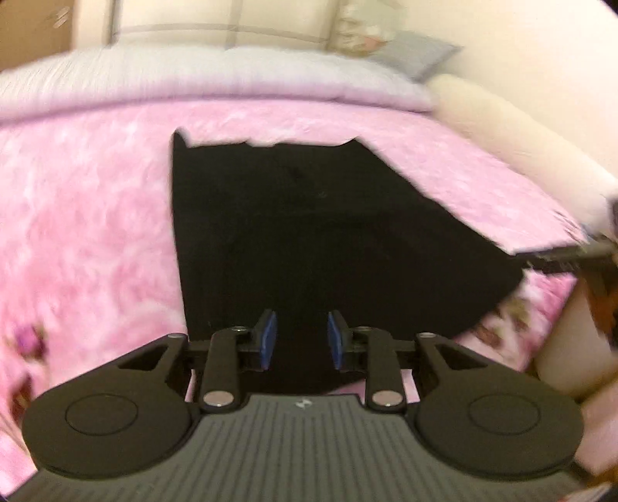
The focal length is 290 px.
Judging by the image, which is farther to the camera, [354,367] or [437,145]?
[437,145]

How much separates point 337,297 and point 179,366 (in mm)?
175

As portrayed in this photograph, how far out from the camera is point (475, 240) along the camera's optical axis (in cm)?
36.7

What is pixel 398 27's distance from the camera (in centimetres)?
122.1

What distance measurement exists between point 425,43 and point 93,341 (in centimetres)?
152.7

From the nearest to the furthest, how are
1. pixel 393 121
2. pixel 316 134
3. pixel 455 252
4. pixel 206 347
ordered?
pixel 206 347
pixel 455 252
pixel 316 134
pixel 393 121

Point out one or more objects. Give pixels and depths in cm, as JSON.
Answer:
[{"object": "lilac quilt", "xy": [231, 73], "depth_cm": 68.9}, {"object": "pink floral blanket", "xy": [85, 231], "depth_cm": 25.9}, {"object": "black garment", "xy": [309, 239], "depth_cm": 29.1}, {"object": "grey pillow", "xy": [417, 58], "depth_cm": 103.1}]

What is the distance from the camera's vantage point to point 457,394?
0.200 ft

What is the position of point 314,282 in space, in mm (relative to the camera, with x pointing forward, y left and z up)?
(252, -4, -19)

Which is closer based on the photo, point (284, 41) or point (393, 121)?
point (393, 121)

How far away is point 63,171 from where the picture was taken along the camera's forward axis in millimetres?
332

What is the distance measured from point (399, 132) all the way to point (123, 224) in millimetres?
750

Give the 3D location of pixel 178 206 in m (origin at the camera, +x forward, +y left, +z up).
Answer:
(0.309, 0.148, 0.061)

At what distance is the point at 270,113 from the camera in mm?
650

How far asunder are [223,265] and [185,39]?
179.5 cm

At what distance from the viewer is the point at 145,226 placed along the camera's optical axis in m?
0.29

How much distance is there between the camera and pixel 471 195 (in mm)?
536

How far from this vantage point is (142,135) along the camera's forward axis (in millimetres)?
457
